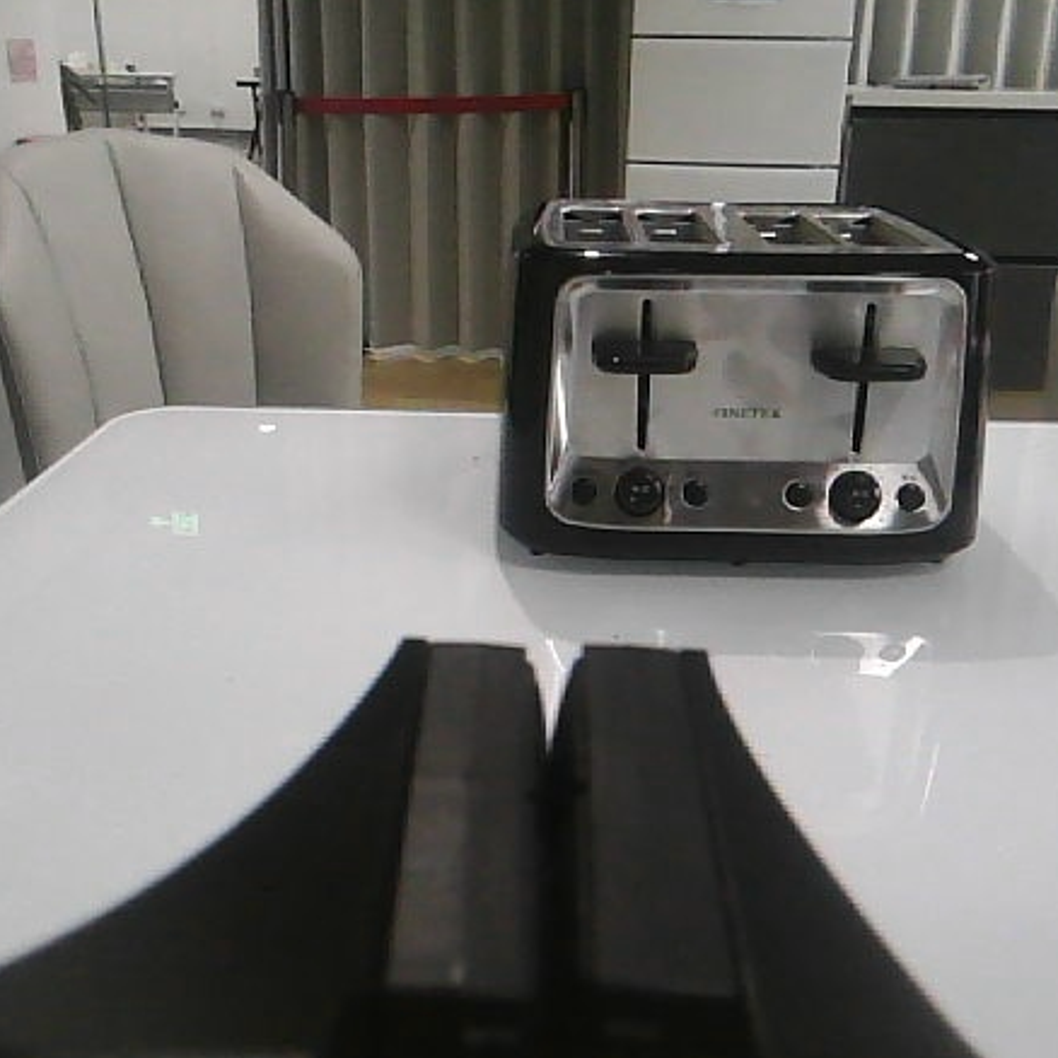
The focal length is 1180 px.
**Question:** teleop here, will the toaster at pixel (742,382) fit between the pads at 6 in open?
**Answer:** Nope

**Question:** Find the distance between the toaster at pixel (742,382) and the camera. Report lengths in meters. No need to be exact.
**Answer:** The toaster at pixel (742,382) sits about 0.62 m away.

